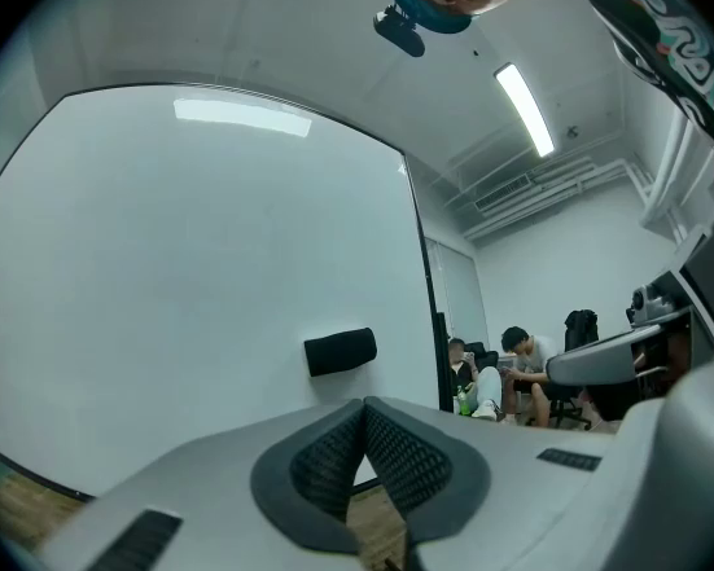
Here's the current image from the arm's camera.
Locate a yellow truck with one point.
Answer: not visible
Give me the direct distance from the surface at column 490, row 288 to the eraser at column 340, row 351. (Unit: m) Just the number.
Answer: 3.56
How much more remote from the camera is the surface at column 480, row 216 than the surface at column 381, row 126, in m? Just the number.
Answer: 1.03
